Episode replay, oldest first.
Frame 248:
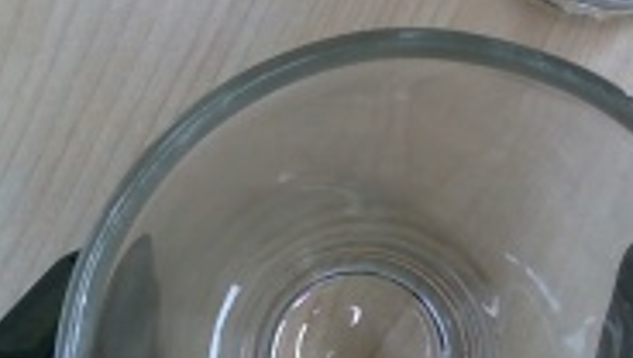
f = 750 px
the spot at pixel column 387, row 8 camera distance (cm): 18.5
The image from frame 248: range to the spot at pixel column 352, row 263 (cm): 16.6
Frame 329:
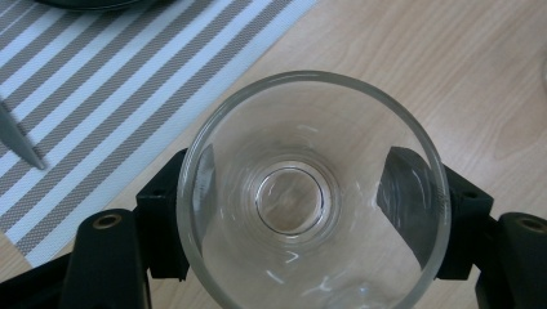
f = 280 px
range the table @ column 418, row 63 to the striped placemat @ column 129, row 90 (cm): 21.6
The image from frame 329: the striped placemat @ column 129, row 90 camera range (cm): 20.9
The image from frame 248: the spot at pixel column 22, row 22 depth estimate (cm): 18.4
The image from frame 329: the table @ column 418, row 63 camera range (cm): 20.6
